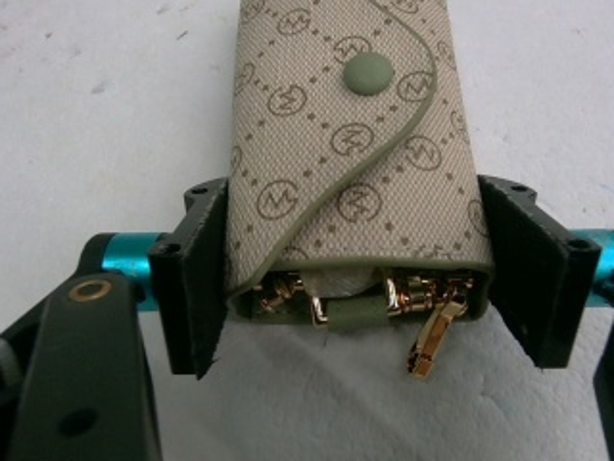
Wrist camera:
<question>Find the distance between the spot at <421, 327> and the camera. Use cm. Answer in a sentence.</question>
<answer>I'd estimate 9.6 cm.</answer>
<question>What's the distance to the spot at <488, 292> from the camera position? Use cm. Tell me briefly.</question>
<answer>Roughly 8.5 cm from the viewpoint.</answer>
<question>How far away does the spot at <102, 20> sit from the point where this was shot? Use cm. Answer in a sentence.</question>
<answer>The camera is 13.8 cm from the spot at <102, 20>.</answer>
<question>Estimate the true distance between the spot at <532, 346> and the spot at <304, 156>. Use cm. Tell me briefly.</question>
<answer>approx 5.4 cm</answer>
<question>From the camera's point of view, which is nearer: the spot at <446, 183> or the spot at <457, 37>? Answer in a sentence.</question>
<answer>That's the spot at <446, 183>.</answer>
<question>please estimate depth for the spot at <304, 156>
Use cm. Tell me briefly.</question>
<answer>Depth: 8.0 cm.</answer>
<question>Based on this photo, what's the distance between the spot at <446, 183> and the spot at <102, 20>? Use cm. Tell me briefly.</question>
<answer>Just about 12.4 cm.</answer>
